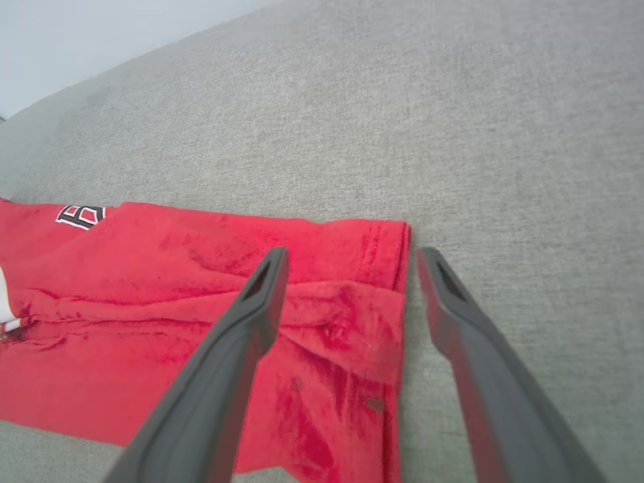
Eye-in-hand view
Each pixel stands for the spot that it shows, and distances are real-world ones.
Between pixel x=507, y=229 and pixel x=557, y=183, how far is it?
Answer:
3.4cm
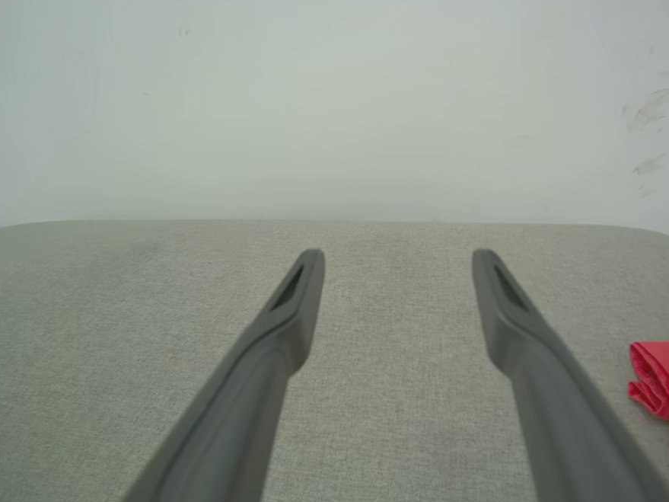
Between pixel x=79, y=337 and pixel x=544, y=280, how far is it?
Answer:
44.7cm
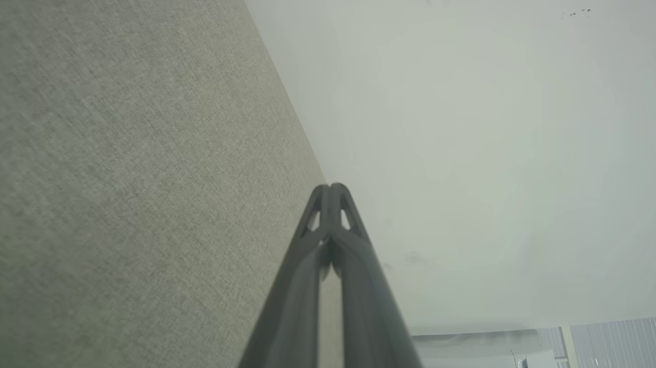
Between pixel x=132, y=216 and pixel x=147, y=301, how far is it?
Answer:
4.8cm
